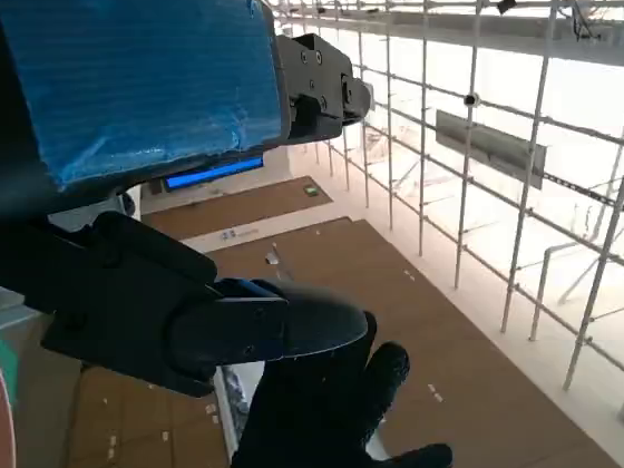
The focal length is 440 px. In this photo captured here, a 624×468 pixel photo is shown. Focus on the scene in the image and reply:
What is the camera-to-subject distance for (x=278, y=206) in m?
4.580

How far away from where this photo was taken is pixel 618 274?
2.729 meters

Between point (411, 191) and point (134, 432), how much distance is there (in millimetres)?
3066

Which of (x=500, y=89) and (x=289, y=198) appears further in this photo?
(x=289, y=198)

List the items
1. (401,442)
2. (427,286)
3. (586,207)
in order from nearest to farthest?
(401,442)
(586,207)
(427,286)

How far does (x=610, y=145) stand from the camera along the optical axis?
8.522ft

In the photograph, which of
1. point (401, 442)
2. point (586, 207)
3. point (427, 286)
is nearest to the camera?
point (401, 442)

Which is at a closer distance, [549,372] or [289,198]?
[549,372]

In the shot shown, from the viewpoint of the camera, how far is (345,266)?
3.615 metres

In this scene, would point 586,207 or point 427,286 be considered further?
point 427,286

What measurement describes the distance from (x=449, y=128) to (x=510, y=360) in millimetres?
1851

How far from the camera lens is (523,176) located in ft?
10.103

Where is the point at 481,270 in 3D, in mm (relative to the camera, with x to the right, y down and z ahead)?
(1347, 288, 3523)

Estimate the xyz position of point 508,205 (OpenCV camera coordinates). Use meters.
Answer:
(1.454, -0.210, 3.290)

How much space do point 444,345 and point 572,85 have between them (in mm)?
1791

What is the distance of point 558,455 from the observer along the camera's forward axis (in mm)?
2247

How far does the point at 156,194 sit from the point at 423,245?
2.907 metres

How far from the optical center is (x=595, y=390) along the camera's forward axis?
8.400ft

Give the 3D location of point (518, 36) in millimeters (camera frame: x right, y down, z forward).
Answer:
(1271, -1218, 2728)

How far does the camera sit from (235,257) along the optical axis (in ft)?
12.489

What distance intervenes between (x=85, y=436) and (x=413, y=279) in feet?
8.153

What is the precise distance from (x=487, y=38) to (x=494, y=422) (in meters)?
2.389

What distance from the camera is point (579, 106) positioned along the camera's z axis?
2.691m
